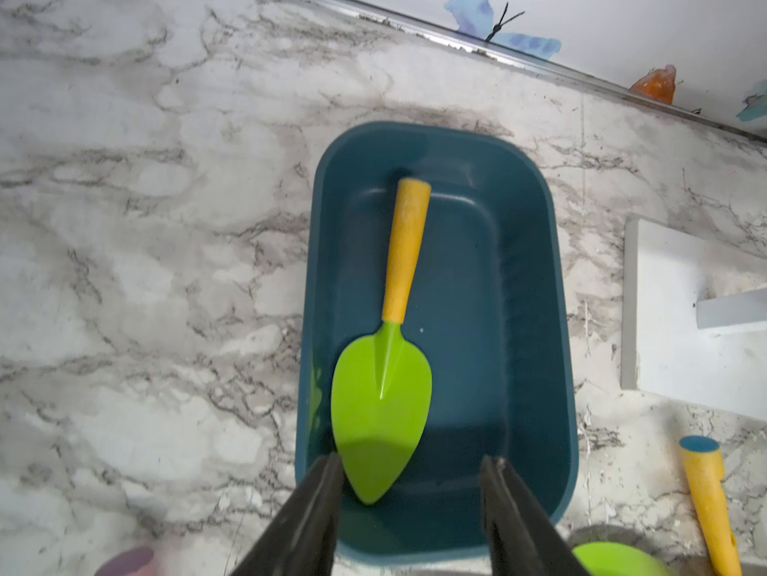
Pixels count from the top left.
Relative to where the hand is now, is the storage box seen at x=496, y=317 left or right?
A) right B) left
A
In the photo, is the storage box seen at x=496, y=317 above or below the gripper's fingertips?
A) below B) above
B
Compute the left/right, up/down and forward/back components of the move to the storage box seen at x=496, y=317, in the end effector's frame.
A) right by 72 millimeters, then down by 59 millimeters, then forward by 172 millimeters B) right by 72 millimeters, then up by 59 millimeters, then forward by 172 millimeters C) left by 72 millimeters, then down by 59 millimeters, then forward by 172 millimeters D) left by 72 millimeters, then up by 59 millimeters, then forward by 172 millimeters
A
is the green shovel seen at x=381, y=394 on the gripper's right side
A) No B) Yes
A
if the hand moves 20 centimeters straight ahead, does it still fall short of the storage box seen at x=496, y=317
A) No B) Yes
A
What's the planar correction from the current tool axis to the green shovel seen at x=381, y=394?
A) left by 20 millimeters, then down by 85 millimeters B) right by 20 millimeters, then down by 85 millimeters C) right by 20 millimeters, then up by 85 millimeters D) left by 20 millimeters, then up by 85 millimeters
A
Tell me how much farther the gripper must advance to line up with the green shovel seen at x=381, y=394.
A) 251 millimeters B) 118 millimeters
B
